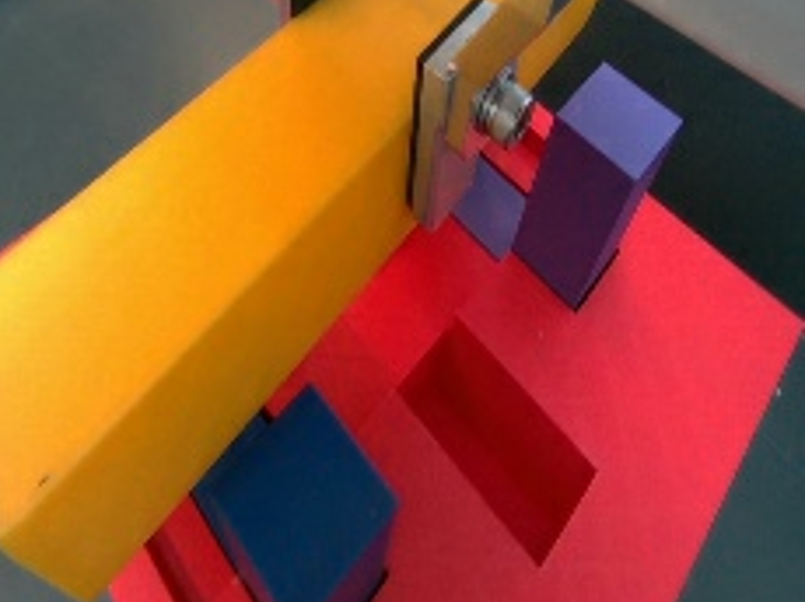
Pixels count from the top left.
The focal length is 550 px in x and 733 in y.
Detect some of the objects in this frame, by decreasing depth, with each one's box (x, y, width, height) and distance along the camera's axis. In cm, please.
purple block: [455, 158, 70, 101], 24.1 cm
purple block: [514, 66, 165, 242], 17.2 cm

